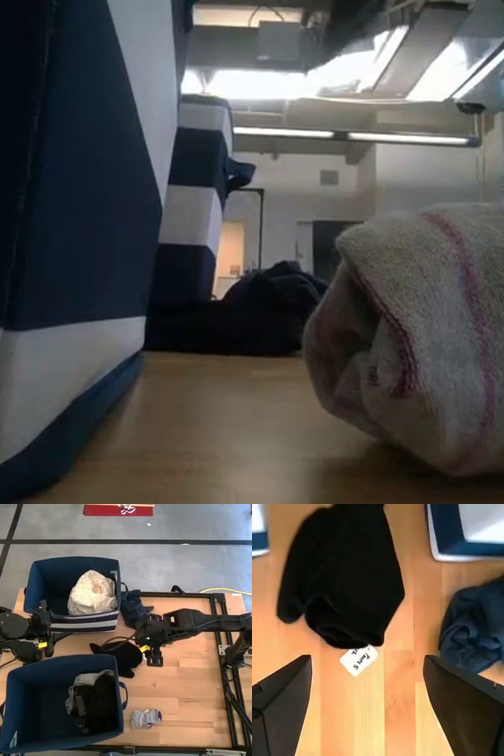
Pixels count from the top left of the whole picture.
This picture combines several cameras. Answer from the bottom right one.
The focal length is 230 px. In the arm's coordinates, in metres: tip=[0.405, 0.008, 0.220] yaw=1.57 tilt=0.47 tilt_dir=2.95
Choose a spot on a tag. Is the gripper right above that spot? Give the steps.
Tag: pixel (358, 659)
Spot straight below the gripper: (340, 659)
Error right in the picture ≈ 0.028 m
Error up in the picture ≈ -0.001 m
Picture right, in the arm's axes = (cos(yaw), sin(yaw)) = (cos(1.57), sin(1.57)) = (0.001, 1.000)
Picture up, in the arm's axes = (-sin(yaw), cos(yaw)) = (-1.000, 0.001)
Move = error right · picture right + error up · picture up = 0.028 · (0.001, 1.000) + (-0.001) · (-1.000, 0.001) = (0.001, 0.028) m
Goal = tip + move = (0.405, 0.008) + (0.001, 0.028) = (0.406, 0.036) m
Distance to move = √(0.001² + 0.028²) = 0.028 m
Lined up (within 0.02 m)? 0.028 ≥ 0.02, so no
